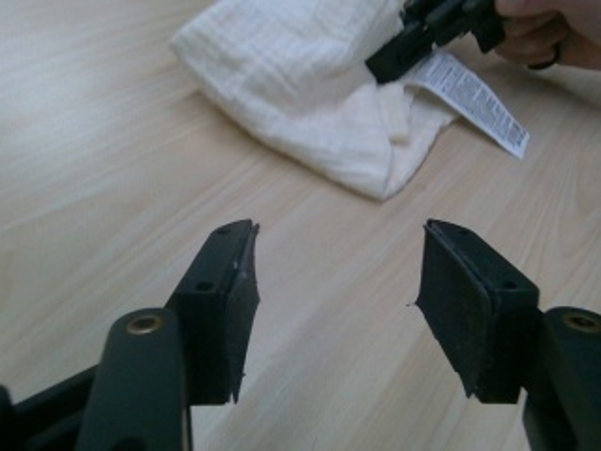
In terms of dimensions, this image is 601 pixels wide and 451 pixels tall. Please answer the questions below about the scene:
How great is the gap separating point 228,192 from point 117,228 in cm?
5.4

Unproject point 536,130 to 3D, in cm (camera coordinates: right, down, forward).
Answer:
(16.4, -6.6, 28.2)

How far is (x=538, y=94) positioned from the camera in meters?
0.31

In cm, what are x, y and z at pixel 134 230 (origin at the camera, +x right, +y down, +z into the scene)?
(-7.4, 0.2, 18.1)

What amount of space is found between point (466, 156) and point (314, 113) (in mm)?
98

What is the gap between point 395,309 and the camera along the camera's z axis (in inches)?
7.04

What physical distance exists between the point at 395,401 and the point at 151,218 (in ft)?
0.42

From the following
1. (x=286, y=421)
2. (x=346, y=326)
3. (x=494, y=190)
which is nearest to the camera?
(x=286, y=421)

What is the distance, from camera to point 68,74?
0.776ft

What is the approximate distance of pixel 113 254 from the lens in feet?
0.56

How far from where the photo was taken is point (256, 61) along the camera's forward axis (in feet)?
0.72

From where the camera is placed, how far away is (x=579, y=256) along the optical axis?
0.22 meters

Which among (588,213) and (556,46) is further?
(556,46)

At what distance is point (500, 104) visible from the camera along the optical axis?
0.908 feet

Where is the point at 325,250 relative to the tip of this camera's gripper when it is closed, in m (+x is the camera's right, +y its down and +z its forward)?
(0.002, 0.004, 0.078)

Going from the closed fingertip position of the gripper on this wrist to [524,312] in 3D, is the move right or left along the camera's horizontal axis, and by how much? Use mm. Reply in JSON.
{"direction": "right", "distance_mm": 29}

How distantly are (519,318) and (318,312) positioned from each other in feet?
0.35

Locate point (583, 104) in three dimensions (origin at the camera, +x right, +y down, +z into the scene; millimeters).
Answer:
(220, -94, 315)

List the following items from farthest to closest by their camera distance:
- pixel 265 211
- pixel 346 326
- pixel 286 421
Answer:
1. pixel 265 211
2. pixel 346 326
3. pixel 286 421

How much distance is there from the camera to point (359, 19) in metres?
0.23

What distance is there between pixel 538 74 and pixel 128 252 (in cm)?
34.0

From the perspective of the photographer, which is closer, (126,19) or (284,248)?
(284,248)

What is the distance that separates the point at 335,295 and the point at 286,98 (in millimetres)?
114

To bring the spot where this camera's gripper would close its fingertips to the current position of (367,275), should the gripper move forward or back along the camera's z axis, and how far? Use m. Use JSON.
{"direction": "forward", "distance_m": 0.074}

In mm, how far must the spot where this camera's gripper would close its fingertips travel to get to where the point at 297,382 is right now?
66

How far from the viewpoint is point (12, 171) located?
0.620 feet
